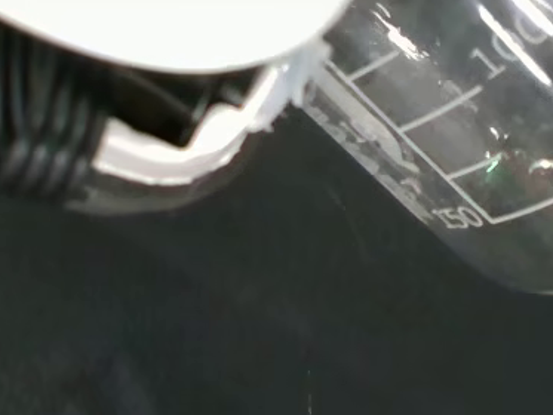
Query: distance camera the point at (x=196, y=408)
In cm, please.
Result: 27.8 centimeters
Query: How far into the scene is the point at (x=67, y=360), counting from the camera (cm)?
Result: 26.4 centimeters
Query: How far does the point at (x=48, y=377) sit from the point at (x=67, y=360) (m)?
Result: 0.007 meters
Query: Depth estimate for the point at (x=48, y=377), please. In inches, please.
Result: 10.3 inches
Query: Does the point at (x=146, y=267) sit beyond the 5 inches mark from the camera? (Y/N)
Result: Y
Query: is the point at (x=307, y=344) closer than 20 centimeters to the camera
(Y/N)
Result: N
